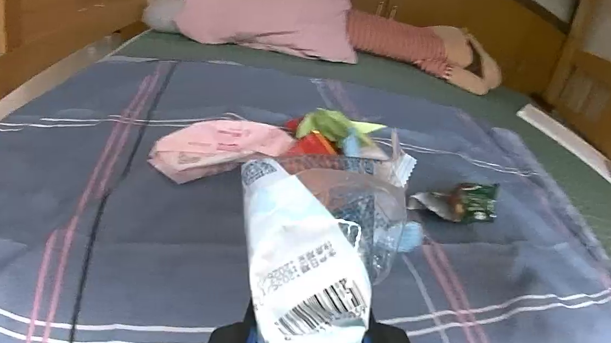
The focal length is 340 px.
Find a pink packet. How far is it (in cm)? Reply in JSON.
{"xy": [200, 149], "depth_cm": 31.5}
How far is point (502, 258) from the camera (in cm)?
34.9
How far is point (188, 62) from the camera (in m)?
0.601
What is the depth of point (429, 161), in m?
0.488
